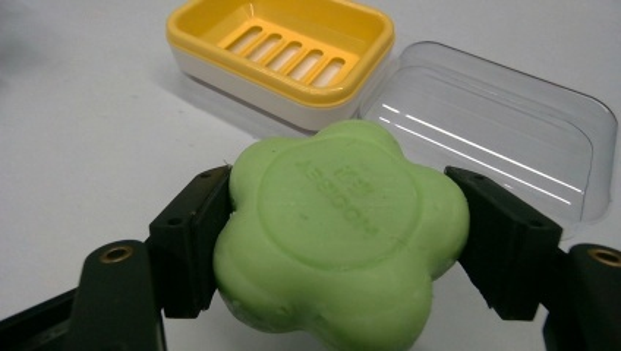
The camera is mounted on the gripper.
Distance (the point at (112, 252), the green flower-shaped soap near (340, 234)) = 1.9 inches
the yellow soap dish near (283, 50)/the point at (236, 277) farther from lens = The yellow soap dish near (283, 50)
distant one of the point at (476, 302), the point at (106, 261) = The point at (476, 302)
